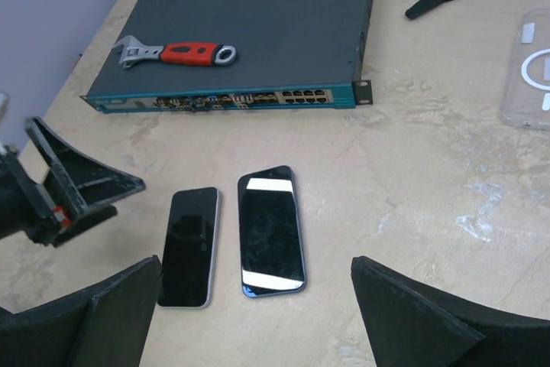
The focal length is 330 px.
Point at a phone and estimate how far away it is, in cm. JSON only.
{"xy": [274, 274], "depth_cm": 34.8}
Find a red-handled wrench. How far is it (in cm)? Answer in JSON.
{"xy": [195, 53], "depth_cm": 47.5}
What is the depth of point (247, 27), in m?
0.480
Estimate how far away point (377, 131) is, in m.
0.385
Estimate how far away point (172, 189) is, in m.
0.458
